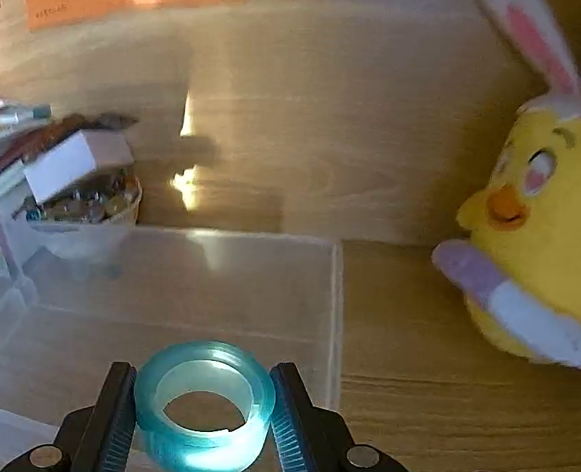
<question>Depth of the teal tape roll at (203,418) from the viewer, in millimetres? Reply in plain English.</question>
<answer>229 millimeters, roughly.</answer>
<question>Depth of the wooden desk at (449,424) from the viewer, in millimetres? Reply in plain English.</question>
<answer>232 millimeters, roughly.</answer>
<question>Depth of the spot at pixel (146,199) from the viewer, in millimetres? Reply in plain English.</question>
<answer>398 millimeters, roughly.</answer>
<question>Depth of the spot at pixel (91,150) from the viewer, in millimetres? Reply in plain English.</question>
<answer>305 millimeters, roughly.</answer>
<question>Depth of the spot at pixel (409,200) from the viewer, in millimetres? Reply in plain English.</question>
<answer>370 millimeters, roughly.</answer>
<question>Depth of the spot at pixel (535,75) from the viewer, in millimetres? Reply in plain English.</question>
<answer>290 millimeters, roughly.</answer>
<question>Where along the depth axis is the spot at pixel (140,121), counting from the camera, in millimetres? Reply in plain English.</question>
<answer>Somewhere near 360 millimeters.</answer>
